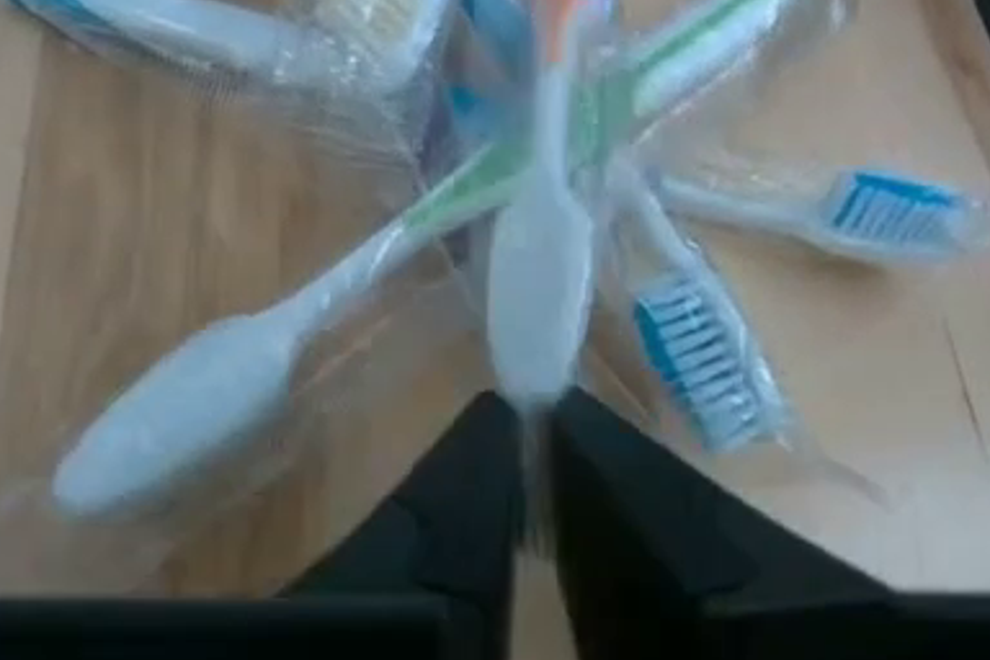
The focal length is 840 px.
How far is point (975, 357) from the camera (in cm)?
17.7
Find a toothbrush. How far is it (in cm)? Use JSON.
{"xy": [702, 349], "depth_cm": 13.4}
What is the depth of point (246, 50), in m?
0.141
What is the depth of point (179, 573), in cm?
11.4
